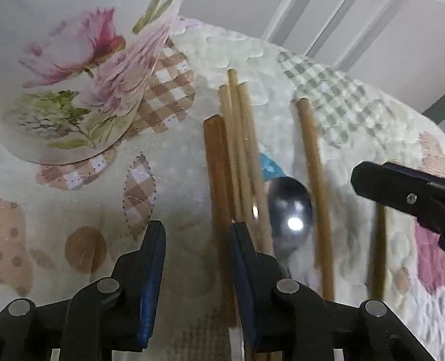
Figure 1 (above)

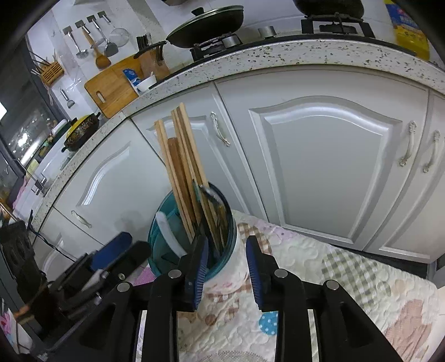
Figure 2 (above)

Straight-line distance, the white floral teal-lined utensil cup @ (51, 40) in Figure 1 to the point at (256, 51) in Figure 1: 19cm.
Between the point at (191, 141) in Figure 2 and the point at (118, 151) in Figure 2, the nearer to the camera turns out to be the point at (191, 141) in Figure 2.
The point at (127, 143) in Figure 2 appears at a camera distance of 59cm.
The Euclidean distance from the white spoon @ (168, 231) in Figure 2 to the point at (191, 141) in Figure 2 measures 10cm.
